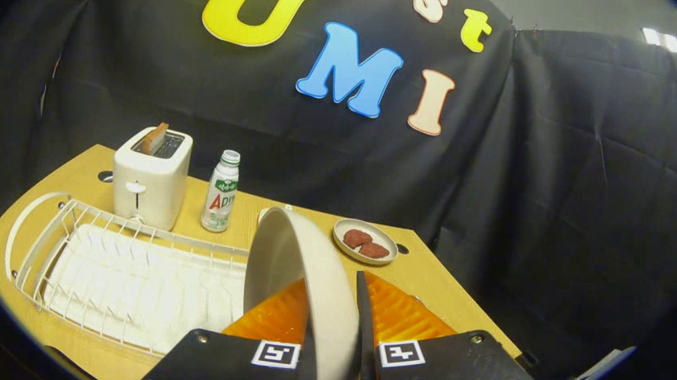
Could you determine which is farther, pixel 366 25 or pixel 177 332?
pixel 366 25

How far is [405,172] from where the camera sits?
41.46 inches

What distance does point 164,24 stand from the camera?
49.0 cm

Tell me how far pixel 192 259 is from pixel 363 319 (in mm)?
409

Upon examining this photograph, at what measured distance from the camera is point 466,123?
107.3 cm

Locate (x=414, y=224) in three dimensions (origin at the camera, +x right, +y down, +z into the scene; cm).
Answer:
(35.4, 19.1, 118.5)

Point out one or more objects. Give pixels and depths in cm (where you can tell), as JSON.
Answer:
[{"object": "dish rack", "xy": [104, 266]}, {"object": "small bottle", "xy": [221, 191], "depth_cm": 45.3}, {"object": "bench", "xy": [442, 289], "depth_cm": 58.8}, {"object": "small saucer", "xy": [365, 241], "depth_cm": 69.4}, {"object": "plate", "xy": [331, 311], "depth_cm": 9.2}, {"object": "white toaster", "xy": [152, 177], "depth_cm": 34.3}]

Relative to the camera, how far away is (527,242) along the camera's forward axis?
824mm

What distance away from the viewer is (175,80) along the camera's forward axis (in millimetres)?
601

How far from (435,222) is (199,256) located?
1071 mm

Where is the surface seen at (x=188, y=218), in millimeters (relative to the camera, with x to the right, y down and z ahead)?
(-320, 75, 495)

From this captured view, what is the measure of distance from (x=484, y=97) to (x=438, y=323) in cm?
129.4

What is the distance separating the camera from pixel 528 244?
0.81 m

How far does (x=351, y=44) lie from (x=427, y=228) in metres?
0.98

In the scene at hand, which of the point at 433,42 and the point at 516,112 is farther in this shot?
the point at 516,112

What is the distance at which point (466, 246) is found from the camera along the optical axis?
3.494ft

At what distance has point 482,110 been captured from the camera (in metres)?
1.07

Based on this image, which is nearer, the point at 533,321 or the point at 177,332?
the point at 177,332
